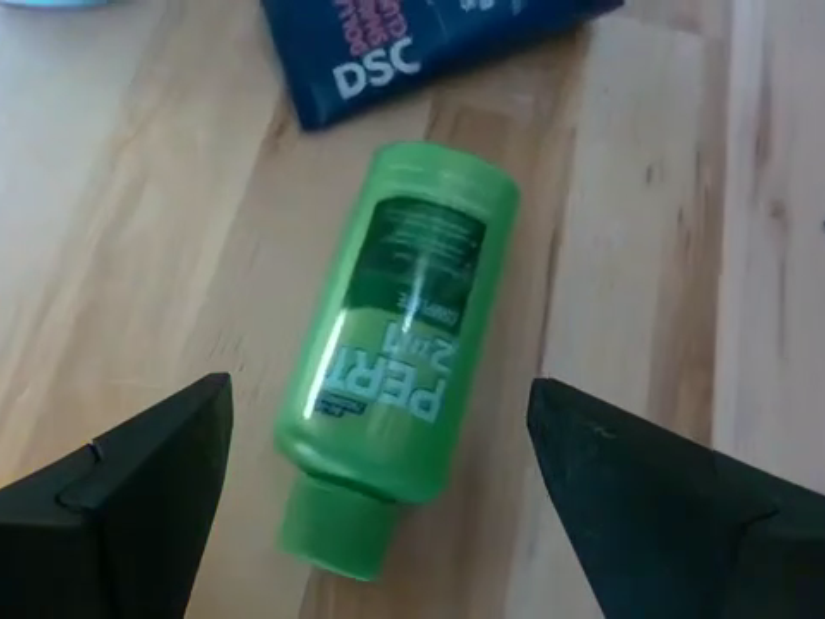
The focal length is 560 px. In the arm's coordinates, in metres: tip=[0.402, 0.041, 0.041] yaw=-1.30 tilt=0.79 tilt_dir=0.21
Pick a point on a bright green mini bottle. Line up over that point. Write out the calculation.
Bright green mini bottle: pixel (399, 344)
Going straight down, the gripper lands at: (380, 417)
Gap right in the image ≈ 0.005 m
Gap up in the image ≈ 0.015 m
Image right, in the arm's axes = (cos(yaw), sin(yaw)) = (cos(-1.30), sin(-1.30)) = (0.267, -0.964)
Image up, in the arm's axes = (-sin(yaw), cos(yaw)) = (0.964, 0.267)
Move = gap right × image right + gap up × image up = 0.005 × (0.267, -0.964) + 0.015 × (0.964, 0.267) = (0.016, -0.001) m
Goal = tip + move = (0.402, 0.041) + (0.016, -0.001) = (0.418, 0.040) m
Length of the move = √(0.016² + (-0.001)²) = 0.016 m
Lined up before the move (within 0.02 m)? 0.016 < 0.02, so yes
